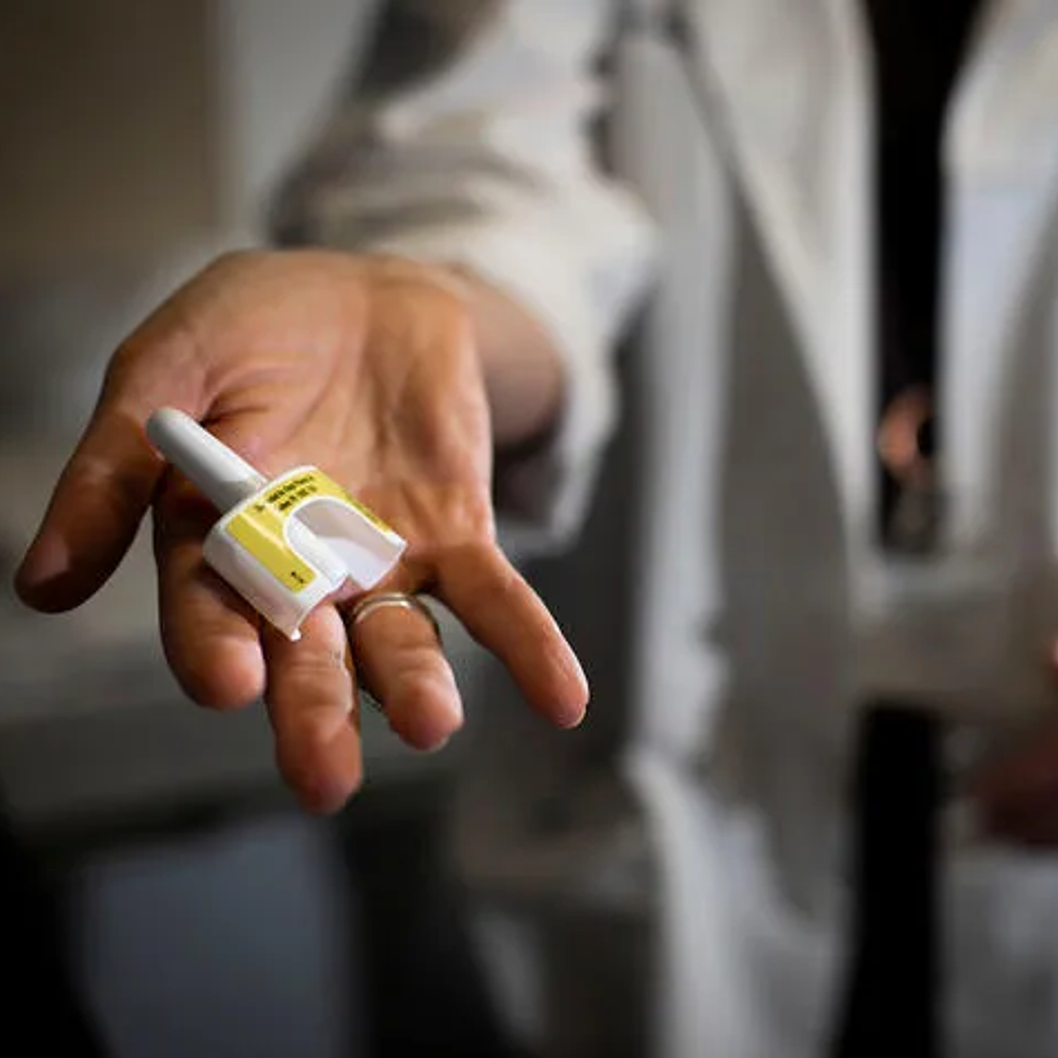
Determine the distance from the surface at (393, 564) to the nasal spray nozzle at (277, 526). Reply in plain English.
The distance is about 0.026 metres.

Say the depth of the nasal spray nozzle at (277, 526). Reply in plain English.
The camera is 0.487 metres from the nasal spray nozzle at (277, 526).

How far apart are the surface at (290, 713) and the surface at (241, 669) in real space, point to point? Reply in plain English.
~0.015 metres

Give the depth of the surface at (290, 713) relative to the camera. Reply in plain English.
Looks like 0.476 metres.

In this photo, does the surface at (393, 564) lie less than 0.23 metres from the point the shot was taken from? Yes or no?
no

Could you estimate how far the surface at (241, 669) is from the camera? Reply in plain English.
Roughly 0.482 metres.

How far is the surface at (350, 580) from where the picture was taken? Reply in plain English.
Maybe 0.492 metres.

